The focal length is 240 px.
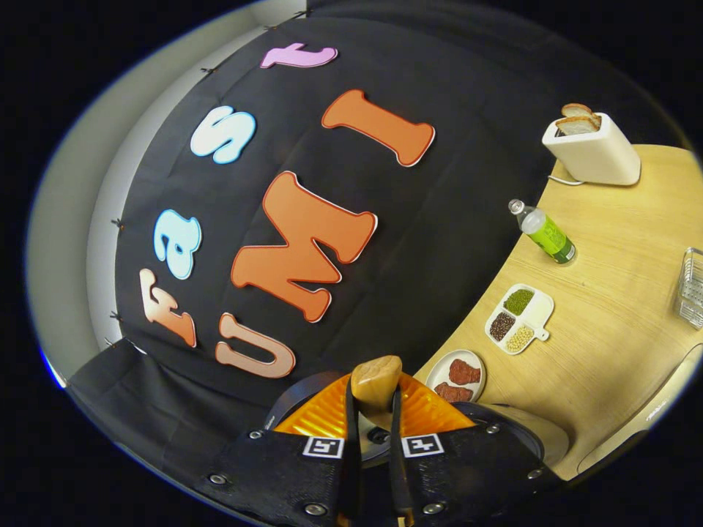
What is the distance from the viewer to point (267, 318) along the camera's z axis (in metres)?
0.678

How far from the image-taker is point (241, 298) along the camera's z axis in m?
0.659

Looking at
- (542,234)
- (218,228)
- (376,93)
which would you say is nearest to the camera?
(542,234)

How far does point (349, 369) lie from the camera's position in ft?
2.411

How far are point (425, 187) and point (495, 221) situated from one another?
9.27 inches

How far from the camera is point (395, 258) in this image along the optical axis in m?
0.609

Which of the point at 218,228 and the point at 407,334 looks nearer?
the point at 218,228

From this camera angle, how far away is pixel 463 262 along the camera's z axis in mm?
606

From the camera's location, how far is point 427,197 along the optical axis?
56.0cm

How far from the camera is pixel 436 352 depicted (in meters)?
0.682

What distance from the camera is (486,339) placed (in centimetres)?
49.8

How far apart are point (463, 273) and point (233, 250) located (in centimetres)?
66.3

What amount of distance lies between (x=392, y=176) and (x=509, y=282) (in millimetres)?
449

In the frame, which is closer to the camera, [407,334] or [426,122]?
[426,122]

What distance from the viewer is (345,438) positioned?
0.067m

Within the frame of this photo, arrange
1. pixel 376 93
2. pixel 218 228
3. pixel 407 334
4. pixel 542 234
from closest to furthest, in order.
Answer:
pixel 542 234 → pixel 376 93 → pixel 218 228 → pixel 407 334

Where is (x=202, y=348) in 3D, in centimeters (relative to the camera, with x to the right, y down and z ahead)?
(-60.9, 37.9, 74.4)

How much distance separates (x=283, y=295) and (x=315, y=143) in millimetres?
477

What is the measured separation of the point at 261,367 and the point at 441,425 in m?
0.883

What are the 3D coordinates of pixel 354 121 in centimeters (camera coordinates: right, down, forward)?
(0.0, -42.3, 50.8)

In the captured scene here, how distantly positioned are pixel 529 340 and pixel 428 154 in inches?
21.94

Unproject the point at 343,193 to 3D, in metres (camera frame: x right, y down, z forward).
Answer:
(-0.023, -0.199, 0.565)

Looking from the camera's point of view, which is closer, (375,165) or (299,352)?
(375,165)
